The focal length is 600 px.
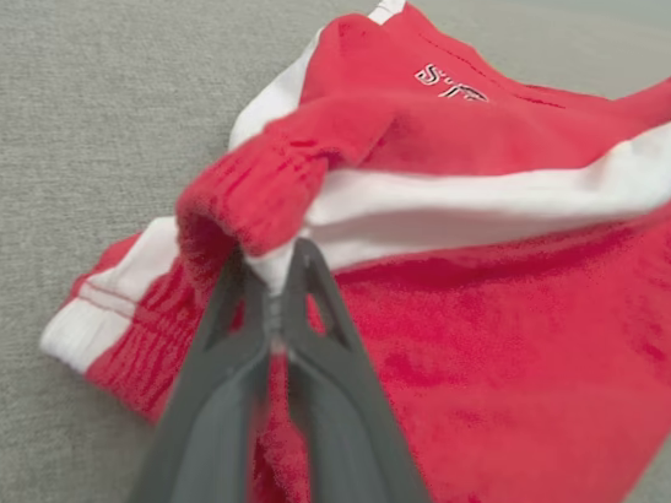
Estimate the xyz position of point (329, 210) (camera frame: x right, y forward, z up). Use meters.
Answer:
(-0.001, 0.112, 0.008)

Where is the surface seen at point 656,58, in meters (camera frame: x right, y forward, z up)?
(0.265, 0.501, 0.160)

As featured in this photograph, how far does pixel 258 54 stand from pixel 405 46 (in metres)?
0.070

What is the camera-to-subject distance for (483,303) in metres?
0.157

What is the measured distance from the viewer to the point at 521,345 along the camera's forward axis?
6.24 inches

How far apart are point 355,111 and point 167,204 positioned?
3.94 inches

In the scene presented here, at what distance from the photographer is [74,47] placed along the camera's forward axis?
0.228m

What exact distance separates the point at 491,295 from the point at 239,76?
0.151m

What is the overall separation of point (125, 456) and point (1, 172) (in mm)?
96

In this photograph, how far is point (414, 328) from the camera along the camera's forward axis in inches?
5.83

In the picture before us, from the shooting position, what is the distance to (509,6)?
462 millimetres

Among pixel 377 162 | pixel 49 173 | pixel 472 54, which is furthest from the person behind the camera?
pixel 472 54

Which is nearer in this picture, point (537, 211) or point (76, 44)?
point (537, 211)

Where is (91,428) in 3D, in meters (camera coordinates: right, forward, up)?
(-0.059, 0.143, -0.043)

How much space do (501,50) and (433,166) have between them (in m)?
0.291

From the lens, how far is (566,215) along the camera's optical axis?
0.140 metres

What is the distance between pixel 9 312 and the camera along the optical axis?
5.96 inches

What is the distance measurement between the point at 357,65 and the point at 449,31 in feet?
0.529

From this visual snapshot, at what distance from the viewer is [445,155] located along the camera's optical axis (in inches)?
5.00

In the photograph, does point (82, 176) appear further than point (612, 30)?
No

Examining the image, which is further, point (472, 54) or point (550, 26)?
point (550, 26)

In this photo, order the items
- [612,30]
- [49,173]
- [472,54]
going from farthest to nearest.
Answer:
[612,30]
[472,54]
[49,173]

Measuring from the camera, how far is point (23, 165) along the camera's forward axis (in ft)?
0.594
